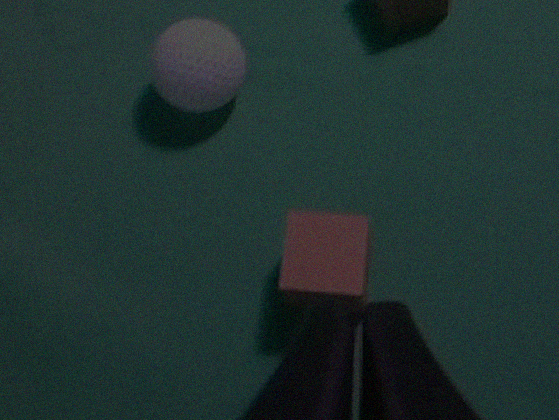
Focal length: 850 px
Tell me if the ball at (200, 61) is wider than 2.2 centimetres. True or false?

true

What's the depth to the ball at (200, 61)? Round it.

~34 centimetres

